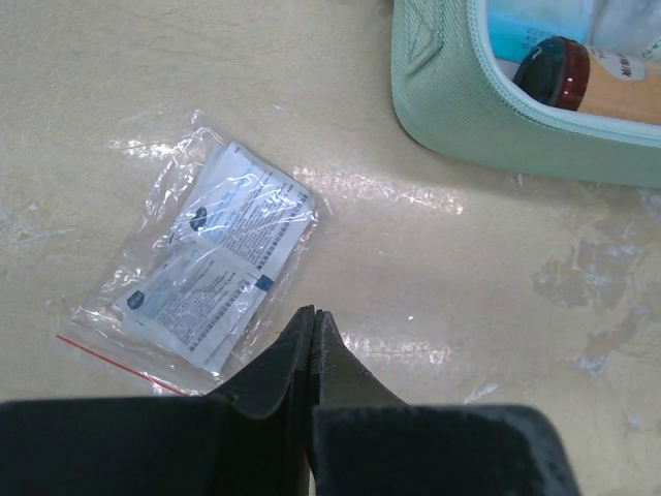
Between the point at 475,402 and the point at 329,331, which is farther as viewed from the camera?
the point at 475,402

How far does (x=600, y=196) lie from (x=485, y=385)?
126mm

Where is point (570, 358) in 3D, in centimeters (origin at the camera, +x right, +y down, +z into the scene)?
(13.4, 6.1, 22.9)

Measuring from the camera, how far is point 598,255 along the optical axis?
22.9 centimetres

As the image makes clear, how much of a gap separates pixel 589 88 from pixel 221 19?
0.168m

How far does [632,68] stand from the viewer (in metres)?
0.168

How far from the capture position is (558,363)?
228mm

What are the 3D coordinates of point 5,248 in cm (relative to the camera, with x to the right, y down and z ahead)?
(-15.0, -0.1, 18.0)

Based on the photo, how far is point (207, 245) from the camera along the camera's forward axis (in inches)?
7.62

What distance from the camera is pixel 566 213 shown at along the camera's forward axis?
224 mm

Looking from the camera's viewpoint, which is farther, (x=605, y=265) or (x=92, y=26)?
(x=605, y=265)

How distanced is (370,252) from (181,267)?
0.093 m

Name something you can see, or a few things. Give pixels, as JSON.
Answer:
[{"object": "clear packet", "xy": [207, 274]}]

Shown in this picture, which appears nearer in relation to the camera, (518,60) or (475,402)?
(518,60)

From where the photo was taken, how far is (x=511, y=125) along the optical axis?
141mm

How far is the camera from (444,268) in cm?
21.4

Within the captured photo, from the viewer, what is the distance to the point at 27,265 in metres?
0.182

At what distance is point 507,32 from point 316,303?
0.160 metres
